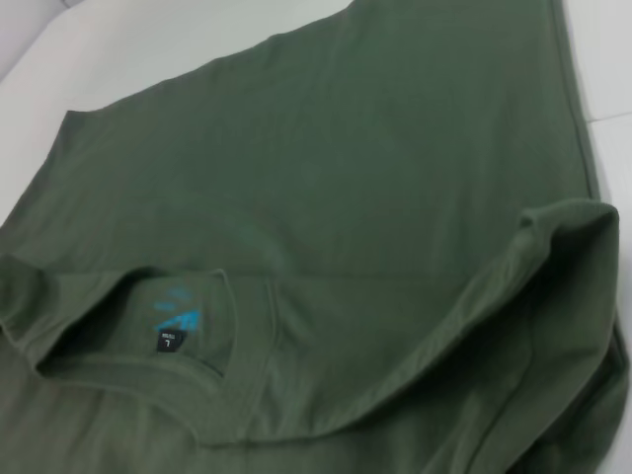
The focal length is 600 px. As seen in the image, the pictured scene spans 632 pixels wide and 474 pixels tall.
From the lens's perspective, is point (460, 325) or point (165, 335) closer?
point (460, 325)

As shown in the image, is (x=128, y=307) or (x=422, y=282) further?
(x=128, y=307)

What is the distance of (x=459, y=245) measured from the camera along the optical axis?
0.306 m

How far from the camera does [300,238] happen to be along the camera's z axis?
36.9 cm

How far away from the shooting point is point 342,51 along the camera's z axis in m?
0.500

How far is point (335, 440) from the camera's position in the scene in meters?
0.267

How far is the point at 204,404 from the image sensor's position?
322 millimetres

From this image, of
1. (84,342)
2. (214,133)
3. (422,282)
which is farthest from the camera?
(214,133)

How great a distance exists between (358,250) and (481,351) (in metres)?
0.101

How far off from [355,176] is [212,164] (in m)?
0.148

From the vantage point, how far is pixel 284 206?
399mm

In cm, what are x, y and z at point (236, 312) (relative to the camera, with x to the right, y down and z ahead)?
(-5.1, 4.4, 35.6)

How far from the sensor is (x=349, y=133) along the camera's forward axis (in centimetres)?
41.9

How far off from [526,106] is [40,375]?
0.359m

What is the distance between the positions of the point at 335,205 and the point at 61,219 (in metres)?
0.296

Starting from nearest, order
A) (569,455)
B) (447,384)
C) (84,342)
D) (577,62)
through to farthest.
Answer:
(569,455)
(447,384)
(577,62)
(84,342)

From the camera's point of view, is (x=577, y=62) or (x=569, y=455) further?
(x=577, y=62)

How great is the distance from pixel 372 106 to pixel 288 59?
144mm

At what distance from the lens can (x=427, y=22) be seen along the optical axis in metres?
0.466

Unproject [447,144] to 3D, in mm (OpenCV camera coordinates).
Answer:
(76, -57, 363)

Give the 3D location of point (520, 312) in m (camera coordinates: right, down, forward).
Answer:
(0.088, 0.032, 0.265)

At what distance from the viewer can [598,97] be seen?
330 millimetres

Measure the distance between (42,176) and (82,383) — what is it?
12.73 inches
